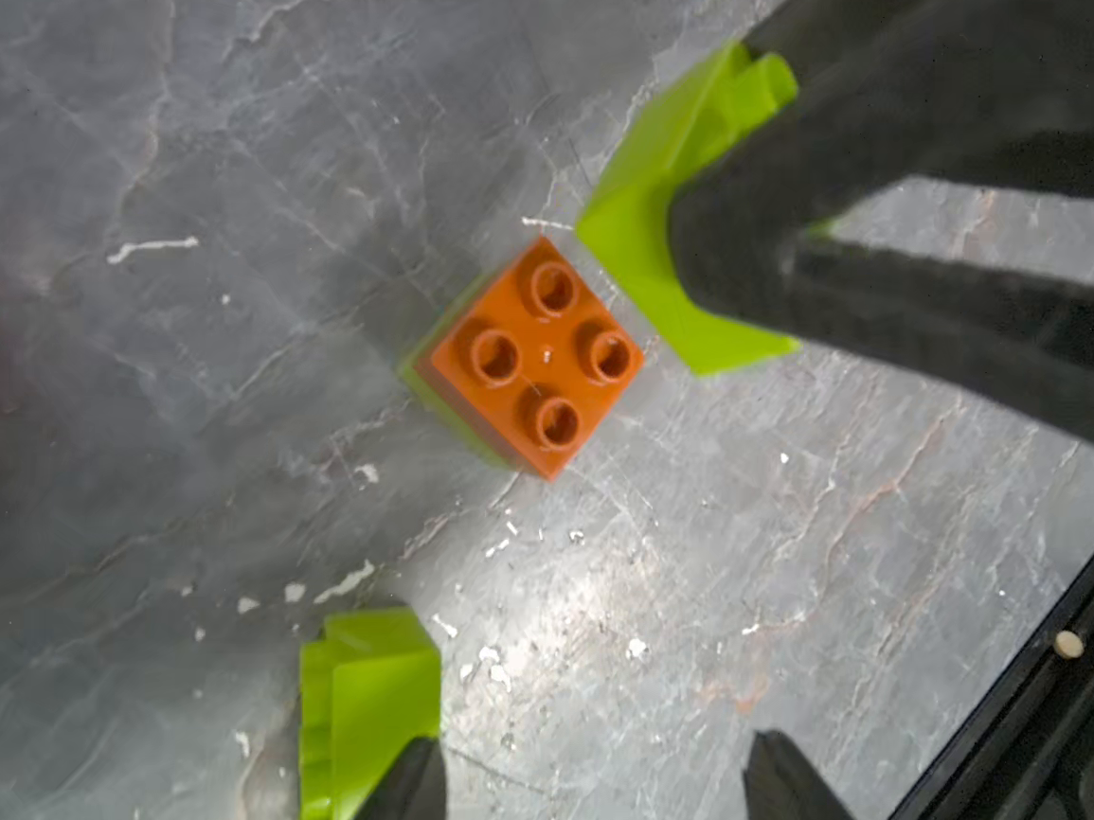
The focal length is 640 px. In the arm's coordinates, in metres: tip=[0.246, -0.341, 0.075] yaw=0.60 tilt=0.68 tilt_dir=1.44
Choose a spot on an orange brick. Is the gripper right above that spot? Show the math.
Orange brick: at (538, 354)
Spot straight below the gripper: (464, 651)
Offset right in the picture ≈ 0.001 m
Offset up in the picture ≈ 0.062 m
Picture right, in the arm's axes = (cos(yaw), sin(yaw)) = (cos(0.60), sin(0.60)) = (0.825, 0.565)
Picture up, in the arm's axes = (-sin(yaw), cos(yaw)) = (-0.565, 0.825)
Move = offset right × picture right + offset up × picture up = 0.001 × (0.825, 0.565) + 0.062 × (-0.565, 0.825) = (-0.034, 0.052) m
Target = tip + move = (0.246, -0.341) + (-0.034, 0.052) = (0.212, -0.289) m
Length of the move = √((-0.034)² + 0.052²) = 0.062 m
Lined up (within 0.02 m)? 0.062 ≥ 0.02, so no
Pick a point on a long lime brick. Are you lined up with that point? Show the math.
Long lime brick: at (370, 695)
Spot straight below the gripper: (464, 651)
Offset right in the picture ≈ -0.025 m
Offset up in the picture ≈ 0.005 m (as if seen from straight overhead; perspective puts the point's pixel below the landing spot)
Picture right, in the arm's axes = (cos(yaw), sin(yaw)) = (cos(0.60), sin(0.60)) = (0.825, 0.565)
Picture up, in the arm's axes = (-sin(yaw), cos(yaw)) = (-0.565, 0.825)
Move = offset right × picture right + offset up × picture up = -0.025 × (0.825, 0.565) + 0.005 × (-0.565, 0.825) = (-0.023, -0.010) m
Target = tip + move = (0.246, -0.341) + (-0.023, -0.010) = (0.223, -0.351) m
Length of the move = √((-0.023)² + (-0.010)²) = 0.025 m
Lined up (within 0.02 m)? 0.025 ≥ 0.02, so no
